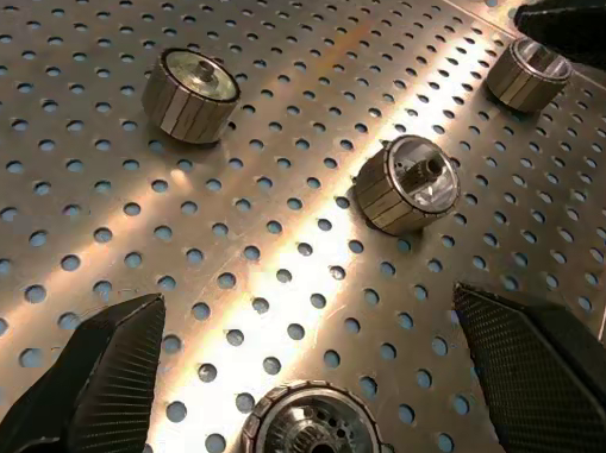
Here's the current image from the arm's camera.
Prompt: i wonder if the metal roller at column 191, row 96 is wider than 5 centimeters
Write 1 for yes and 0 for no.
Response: 0

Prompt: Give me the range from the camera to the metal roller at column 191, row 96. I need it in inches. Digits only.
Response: 7.4

